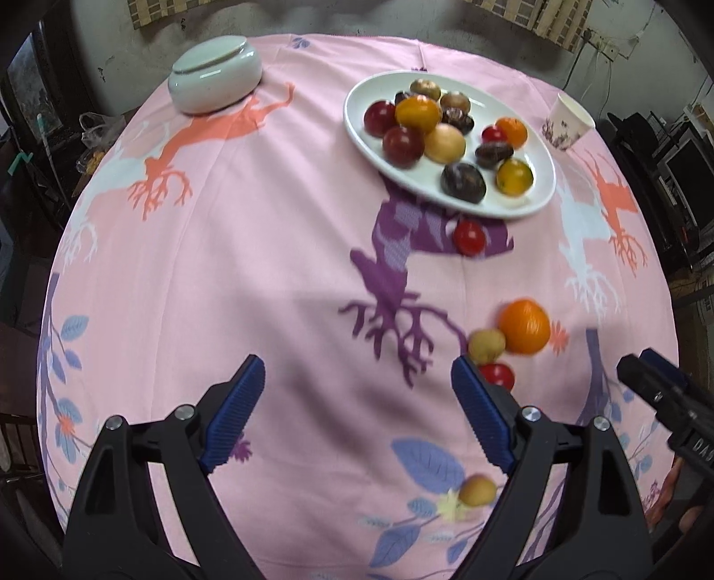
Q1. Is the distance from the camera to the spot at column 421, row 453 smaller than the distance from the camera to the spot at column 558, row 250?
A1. yes

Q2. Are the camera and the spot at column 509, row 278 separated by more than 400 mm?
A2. no

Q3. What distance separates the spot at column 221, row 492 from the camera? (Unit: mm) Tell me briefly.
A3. Close to 144 mm.

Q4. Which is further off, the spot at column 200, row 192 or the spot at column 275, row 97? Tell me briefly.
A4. Farther: the spot at column 275, row 97

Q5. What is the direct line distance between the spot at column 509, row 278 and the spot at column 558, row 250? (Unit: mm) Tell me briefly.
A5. That's roughly 89 mm.

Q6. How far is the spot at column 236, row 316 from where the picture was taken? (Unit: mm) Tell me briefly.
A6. About 194 mm.

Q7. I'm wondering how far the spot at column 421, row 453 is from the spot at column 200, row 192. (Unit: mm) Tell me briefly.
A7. approx 301 mm

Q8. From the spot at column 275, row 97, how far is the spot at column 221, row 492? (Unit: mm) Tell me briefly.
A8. roughly 428 mm

